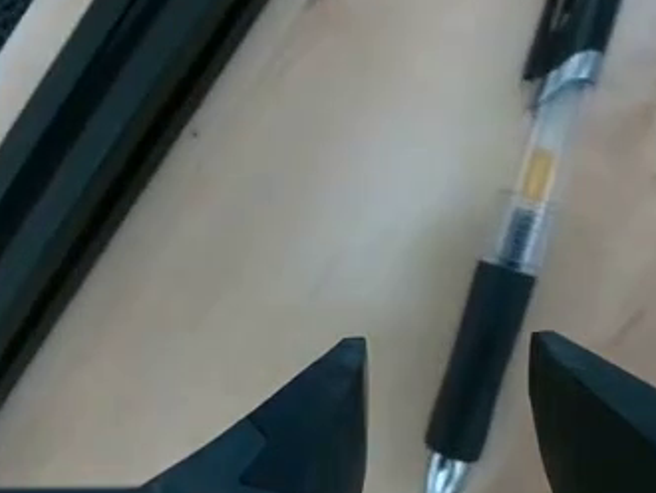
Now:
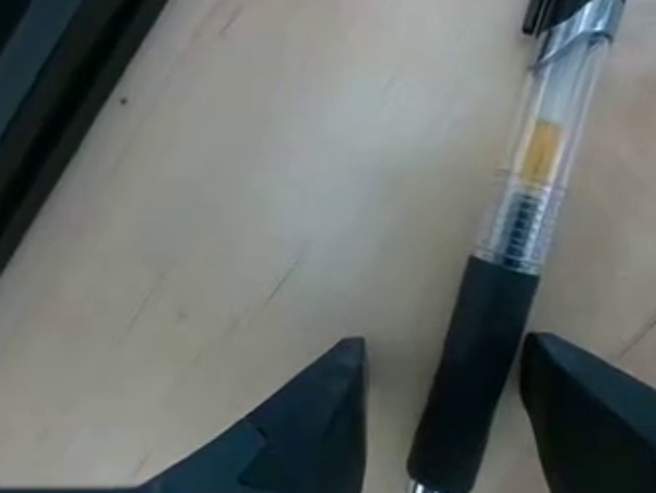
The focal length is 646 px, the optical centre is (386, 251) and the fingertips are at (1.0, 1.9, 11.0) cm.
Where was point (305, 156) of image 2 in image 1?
[341, 181]
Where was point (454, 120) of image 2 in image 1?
[466, 150]
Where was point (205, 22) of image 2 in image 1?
[265, 71]
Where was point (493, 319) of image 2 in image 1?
[498, 312]
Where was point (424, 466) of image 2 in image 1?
[439, 438]
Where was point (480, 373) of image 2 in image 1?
[486, 358]
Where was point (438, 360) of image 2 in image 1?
[451, 349]
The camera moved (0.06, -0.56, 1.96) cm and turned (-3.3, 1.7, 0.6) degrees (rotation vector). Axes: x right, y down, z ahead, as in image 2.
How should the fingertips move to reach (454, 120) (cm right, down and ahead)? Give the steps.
Same point in image 1: (466, 150)
Lens distortion: small
Without the rotation = (466, 150) rotated by (3.3, -1.7, -0.6) degrees = (446, 111)
Disparity in y = 111 − 120 = -9 px, too small to triangulate
Estimated depth ≈ 9.8 cm
Right of the camera = (x − centre x) × depth ÷ focal length = (454 − 386) × 9.8 ÷ 646 = 1.0 cm
Down from the camera = (y − centre y) × depth ÷ focal length = (120 − 251) × 9.8 ÷ 646 = -2.0 cm
Offset = (right, down, depth) − fingertips = (1.0, -2.0, 9.8) − (1.0, 1.9, 11.0) = (0.0, -3.9, -1.2) cm
Between the fingers? no
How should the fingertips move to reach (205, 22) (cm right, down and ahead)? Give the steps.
Same point in image 1: (265, 71)
Lens distortion: small
Without the rotation = (265, 71) rotated by (3.3, -1.7, -0.6) degrees = (241, 30)
Disparity in x = 241 − 205 = 36 px
Pixels from centre = 241 − 386 = -145 px
Depth = (focal length × move right − pixels from centre × move ahead) ÷ disparity = (646 × 0.06 − (-145) × 1.96) ÷ 36 = (38.76 − (-284.2)) ÷ 36 = 322.96 ÷ 36 = 9.0 cm
Right of the camera = (x − centre x) × depth ÷ focal length = (205 − 386) × 9.0 ÷ 646 = -2.5 cm
Down from the camera = (y − centre y) × depth ÷ focal length = (22 − 251) × 9.0 ÷ 646 = -3.2 cm
Offset = (right, down, depth) − fingertips = (-2.5, -3.2, 9.0) − (1.0, 1.9, 11.0) = (-3.5, -5.1, -2.0) cm
Between the fingers? no
